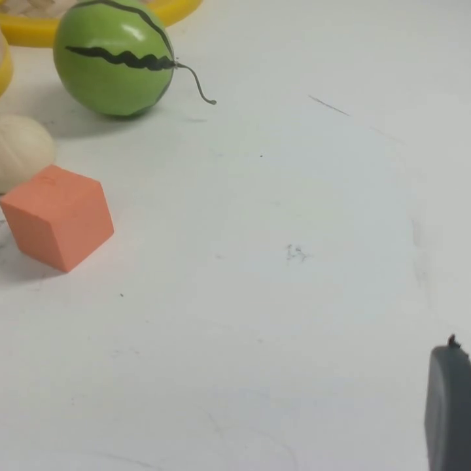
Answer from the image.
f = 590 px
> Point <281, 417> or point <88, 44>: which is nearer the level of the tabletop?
point <281, 417>
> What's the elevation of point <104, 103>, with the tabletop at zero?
2.1 cm
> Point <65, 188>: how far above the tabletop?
3.4 cm
